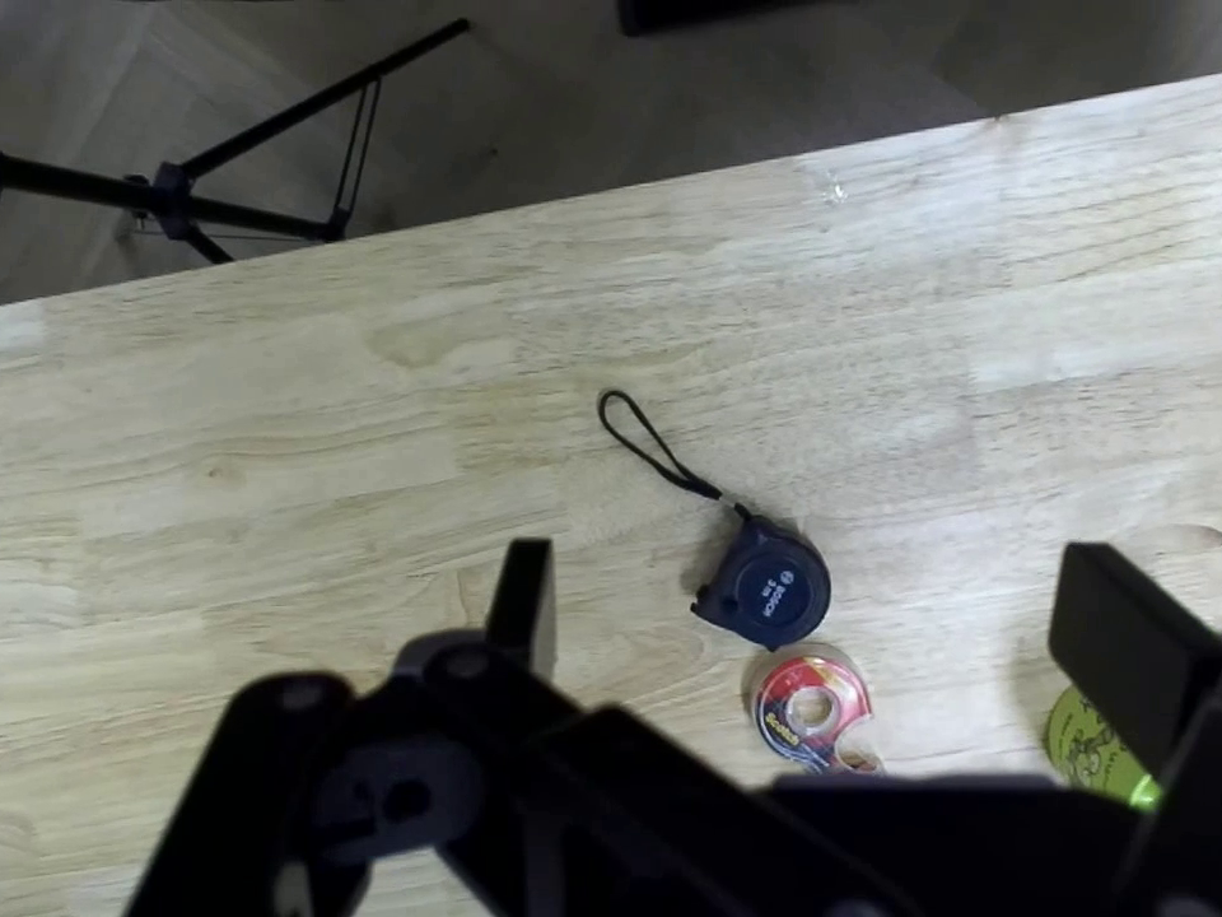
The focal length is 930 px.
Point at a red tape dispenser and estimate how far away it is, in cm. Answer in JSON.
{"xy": [814, 711], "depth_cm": 51.8}
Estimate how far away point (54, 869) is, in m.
0.581
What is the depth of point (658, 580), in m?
0.523
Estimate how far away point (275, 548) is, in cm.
53.6
